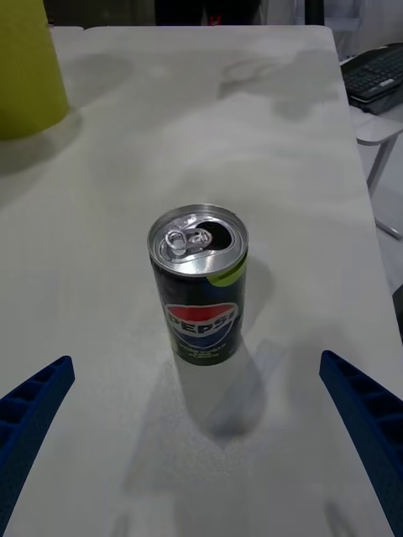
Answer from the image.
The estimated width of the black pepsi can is 1.9 inches.
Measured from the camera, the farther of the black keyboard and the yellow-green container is the black keyboard.
